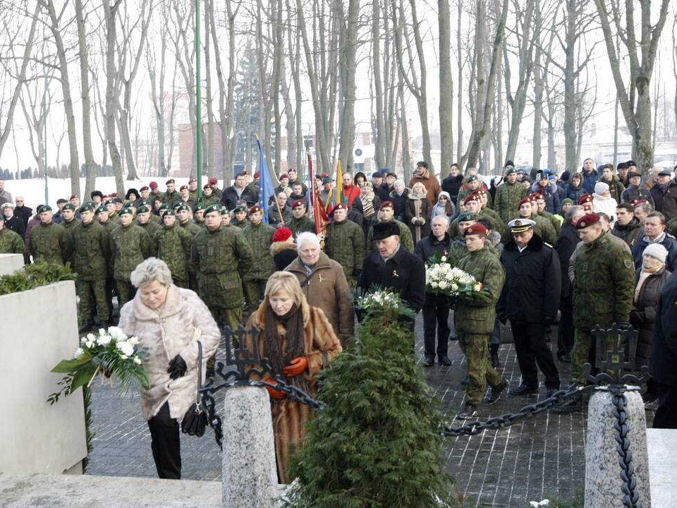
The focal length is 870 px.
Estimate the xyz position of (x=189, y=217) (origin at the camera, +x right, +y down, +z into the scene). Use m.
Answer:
(-2.54, -0.62, 14.71)

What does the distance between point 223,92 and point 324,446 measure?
120 feet

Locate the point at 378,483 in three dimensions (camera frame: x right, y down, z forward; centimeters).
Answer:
(17, 100, 377)

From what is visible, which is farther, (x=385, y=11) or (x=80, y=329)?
(x=385, y=11)

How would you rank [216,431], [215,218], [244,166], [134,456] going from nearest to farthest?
1. [216,431]
2. [134,456]
3. [215,218]
4. [244,166]

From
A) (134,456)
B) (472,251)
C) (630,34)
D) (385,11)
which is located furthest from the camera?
(385,11)

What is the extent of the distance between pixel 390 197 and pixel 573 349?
10.2m

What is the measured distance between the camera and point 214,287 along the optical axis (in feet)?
40.0

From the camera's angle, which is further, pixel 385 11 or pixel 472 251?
pixel 385 11

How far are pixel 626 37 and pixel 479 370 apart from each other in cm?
1444

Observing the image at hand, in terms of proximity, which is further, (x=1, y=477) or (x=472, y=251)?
(x=472, y=251)

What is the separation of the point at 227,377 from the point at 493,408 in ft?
15.6

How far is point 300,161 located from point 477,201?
95.4ft

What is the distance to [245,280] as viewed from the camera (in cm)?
1378

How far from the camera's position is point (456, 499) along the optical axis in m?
4.10

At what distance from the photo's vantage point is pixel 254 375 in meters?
6.29

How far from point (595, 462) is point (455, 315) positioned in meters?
5.25

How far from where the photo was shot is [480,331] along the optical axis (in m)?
9.01

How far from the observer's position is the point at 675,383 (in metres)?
6.54

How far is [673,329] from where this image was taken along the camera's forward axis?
6.48 metres

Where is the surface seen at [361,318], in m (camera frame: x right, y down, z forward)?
(0.23, 0.66, 8.80)

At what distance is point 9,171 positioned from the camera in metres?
74.8

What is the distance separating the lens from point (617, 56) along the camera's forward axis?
21.7 meters
